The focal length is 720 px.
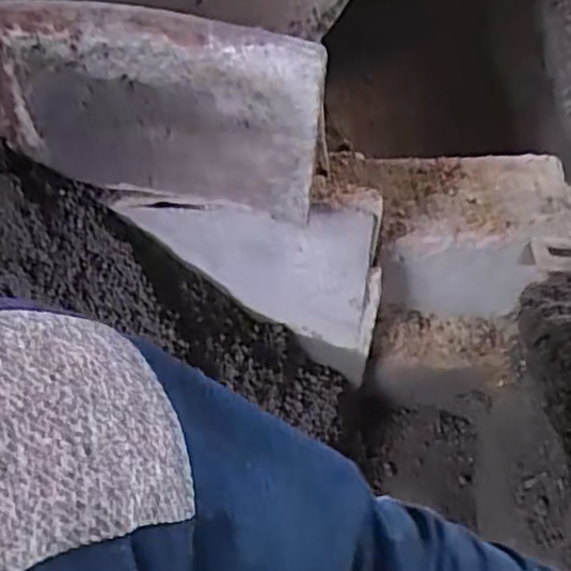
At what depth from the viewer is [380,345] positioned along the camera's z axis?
1.28 m

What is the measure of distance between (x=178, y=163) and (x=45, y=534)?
2.538 feet

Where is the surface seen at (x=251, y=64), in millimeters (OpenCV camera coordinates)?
(-35, -225, 751)

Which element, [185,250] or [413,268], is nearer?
[185,250]

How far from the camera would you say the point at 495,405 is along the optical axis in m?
1.34

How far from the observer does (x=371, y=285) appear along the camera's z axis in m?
1.12

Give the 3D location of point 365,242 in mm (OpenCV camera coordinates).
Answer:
(114, -60, 1045)

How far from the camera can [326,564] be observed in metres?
0.34

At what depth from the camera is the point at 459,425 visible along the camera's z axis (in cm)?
139.0

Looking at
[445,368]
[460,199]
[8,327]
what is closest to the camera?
[8,327]

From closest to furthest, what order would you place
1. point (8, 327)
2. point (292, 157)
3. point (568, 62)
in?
point (8, 327), point (292, 157), point (568, 62)

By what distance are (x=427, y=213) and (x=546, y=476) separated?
1.611 ft

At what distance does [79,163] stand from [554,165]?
2.556 ft

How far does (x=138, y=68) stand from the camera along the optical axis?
31.21 inches

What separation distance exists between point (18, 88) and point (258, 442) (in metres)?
0.67

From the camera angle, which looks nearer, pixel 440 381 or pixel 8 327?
pixel 8 327

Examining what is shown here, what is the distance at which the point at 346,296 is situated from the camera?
113.7 cm

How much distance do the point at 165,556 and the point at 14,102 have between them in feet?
2.45

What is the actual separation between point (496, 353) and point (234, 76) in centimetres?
76.1

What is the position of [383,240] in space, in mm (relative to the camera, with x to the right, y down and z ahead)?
(156, -70, 1160)

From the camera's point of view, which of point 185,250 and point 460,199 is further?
point 460,199

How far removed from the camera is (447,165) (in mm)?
1196

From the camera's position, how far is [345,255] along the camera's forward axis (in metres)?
1.07
